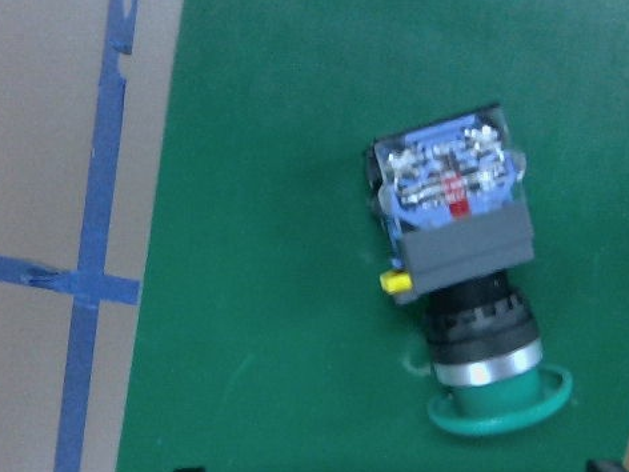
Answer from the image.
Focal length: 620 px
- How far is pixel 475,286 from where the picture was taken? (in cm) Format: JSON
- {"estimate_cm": 15.6}
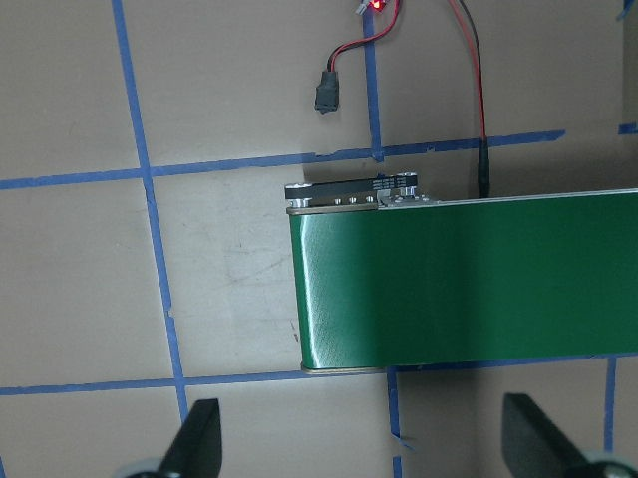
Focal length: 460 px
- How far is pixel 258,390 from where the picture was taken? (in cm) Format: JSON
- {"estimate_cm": 52.7}
